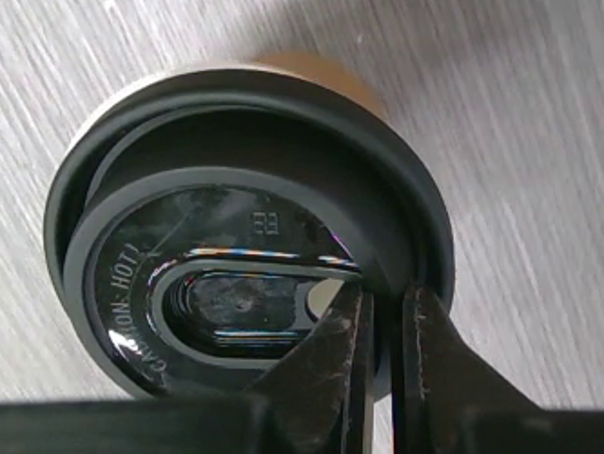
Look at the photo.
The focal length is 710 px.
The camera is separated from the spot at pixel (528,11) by 22.6 cm.
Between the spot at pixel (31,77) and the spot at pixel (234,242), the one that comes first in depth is the spot at pixel (234,242).
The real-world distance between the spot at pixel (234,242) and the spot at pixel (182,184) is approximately 1.6 cm.
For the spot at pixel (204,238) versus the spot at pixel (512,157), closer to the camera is the spot at pixel (204,238).
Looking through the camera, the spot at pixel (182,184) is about 13.2 cm away.
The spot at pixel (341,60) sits 24.4 cm from the camera.
